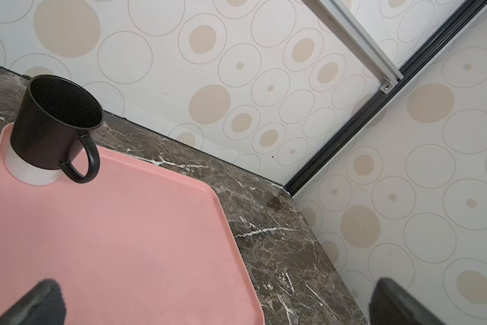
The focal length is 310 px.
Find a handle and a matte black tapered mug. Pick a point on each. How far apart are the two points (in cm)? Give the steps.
Handle: pixel (82, 178), depth ≈ 35.8 cm
Matte black tapered mug: pixel (54, 146), depth ≈ 34.2 cm
Gap across the image ≈ 4.3 cm
Depth gap = 35.8 - 34.2 = 1.6 cm
Straight-line distance = √(gap across the image² + depth gap²) = √(4.3² + 1.6²) = 4.6 cm
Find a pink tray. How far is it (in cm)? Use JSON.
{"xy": [131, 238], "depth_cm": 41.1}
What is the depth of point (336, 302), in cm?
64.9
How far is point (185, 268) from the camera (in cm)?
43.6
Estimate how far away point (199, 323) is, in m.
0.387
